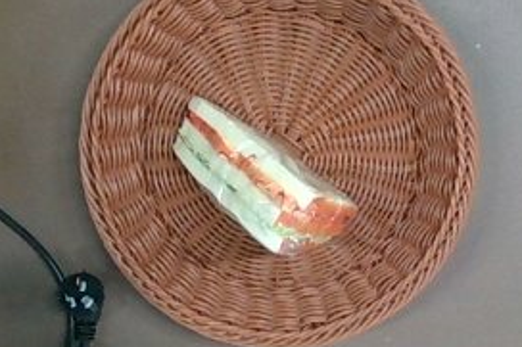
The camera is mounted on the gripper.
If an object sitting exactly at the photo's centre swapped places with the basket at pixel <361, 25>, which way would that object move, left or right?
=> Right.
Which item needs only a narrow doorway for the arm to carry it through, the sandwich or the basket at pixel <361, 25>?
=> The sandwich.
